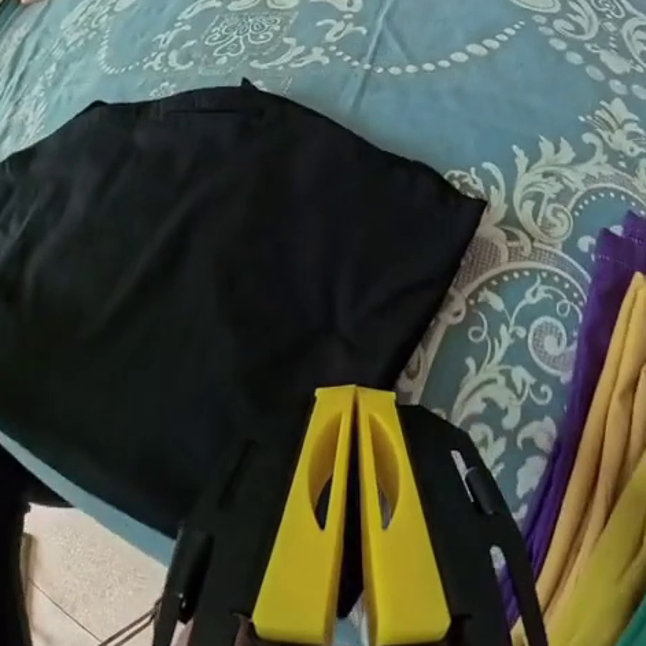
* **point (159,465) compared to point (25,229), nearer:** Point (159,465).
* **point (225,419) depth from viewpoint:** 255 mm.
* **closer one (point (395,583), point (564,272)):** Point (395,583).
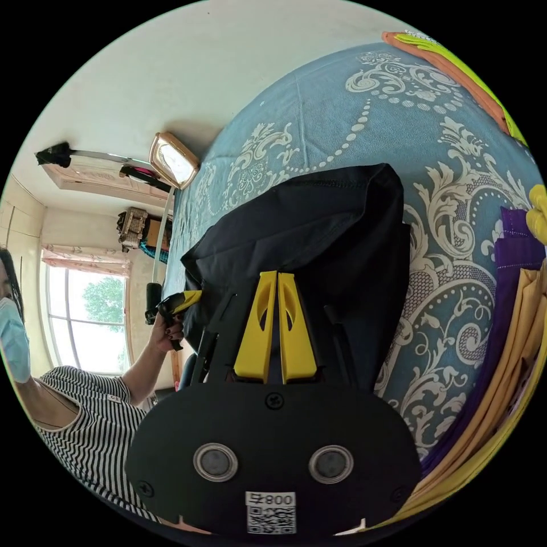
* **point (141,272) compared to point (237,155), nearer:** Point (237,155).
* **point (159,155) depth from viewpoint:** 701 mm.
* **closer one (point (213,186), point (387,340)):** Point (387,340).
